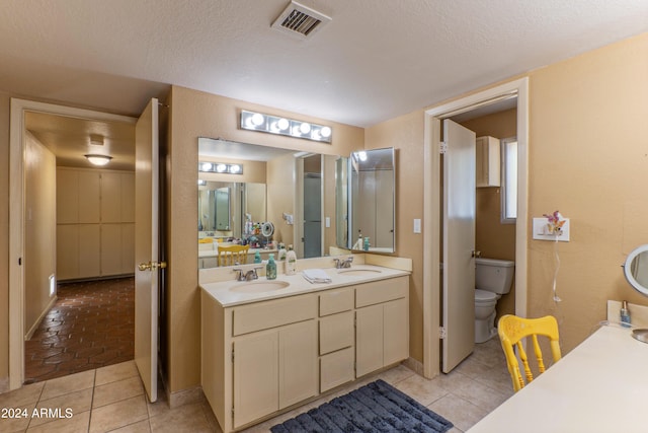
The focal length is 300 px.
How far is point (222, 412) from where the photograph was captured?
1.77 metres

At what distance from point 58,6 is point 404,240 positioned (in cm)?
257

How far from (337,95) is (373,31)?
2.60 ft

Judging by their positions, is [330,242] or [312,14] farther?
[330,242]

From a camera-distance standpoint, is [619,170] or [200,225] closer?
[619,170]

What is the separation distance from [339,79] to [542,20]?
1.08 metres

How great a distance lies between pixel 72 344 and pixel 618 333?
428 centimetres

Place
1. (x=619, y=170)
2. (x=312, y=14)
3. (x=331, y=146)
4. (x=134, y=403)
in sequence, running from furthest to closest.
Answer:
(x=331, y=146)
(x=134, y=403)
(x=619, y=170)
(x=312, y=14)

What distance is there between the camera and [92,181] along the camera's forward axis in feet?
18.6

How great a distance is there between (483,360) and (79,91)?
12.7 feet

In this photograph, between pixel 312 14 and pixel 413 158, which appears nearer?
pixel 312 14

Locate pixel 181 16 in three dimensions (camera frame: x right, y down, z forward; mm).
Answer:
(-638, -894, 1356)

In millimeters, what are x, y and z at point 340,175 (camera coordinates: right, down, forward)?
(162, -392, 2932)

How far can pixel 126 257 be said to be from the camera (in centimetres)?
596

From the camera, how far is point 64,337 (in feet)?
10.5

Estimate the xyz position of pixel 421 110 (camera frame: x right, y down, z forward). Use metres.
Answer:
(0.81, -0.88, 2.51)

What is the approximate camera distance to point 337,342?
216cm

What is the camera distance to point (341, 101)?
2.36 meters

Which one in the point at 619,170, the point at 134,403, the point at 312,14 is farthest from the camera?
the point at 134,403

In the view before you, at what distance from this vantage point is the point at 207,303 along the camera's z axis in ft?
6.69

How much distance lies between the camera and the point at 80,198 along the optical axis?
18.3 feet

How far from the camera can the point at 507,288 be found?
3.15m

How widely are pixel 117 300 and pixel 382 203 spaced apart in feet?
13.9
